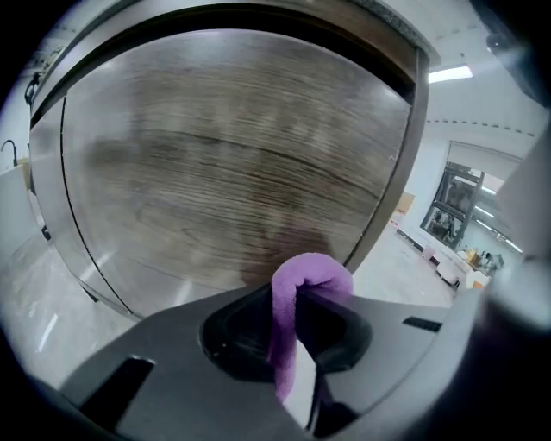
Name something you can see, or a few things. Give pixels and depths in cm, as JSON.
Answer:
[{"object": "wood-grain cabinet door", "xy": [224, 148], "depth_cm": 6.3}, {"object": "purple cloth", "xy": [309, 275], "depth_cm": 8.6}]

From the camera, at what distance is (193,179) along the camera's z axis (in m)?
0.069

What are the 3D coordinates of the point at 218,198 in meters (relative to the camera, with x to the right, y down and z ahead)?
(-0.035, -0.013, 0.076)

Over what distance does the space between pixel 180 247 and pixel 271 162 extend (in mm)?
97

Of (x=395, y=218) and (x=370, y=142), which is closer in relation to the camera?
(x=370, y=142)

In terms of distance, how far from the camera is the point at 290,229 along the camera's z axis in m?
0.090

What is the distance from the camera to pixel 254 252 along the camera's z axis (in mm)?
98

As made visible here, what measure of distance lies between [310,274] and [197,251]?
0.090 metres

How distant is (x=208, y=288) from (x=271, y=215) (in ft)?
0.386

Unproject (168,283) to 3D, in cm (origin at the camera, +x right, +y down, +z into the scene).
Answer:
(-12.1, 7.2, 11.6)

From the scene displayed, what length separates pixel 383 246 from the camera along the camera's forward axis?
1502mm

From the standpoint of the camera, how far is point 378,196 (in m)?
0.081

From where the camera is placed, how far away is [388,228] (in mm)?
2365

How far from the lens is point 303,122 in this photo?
0.060 meters

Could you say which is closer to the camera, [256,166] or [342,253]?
[256,166]

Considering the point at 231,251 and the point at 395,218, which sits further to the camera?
the point at 395,218

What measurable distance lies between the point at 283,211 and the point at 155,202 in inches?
3.60

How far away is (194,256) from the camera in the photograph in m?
0.098
